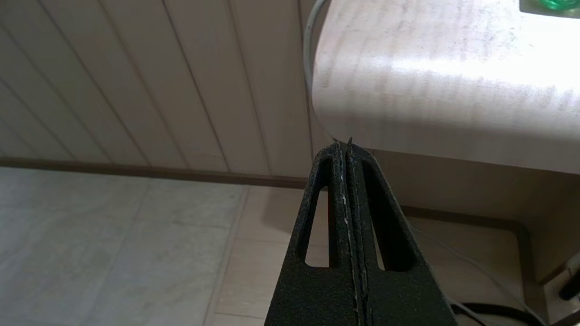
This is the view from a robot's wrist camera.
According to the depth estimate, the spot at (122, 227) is 109.6 cm from the camera.
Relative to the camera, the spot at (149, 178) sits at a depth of 118.4 cm.
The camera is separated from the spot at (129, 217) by 111.1 cm.
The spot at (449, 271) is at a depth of 88.9 cm.
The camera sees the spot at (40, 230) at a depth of 113.0 cm.
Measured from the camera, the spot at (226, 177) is 113.6 cm away.
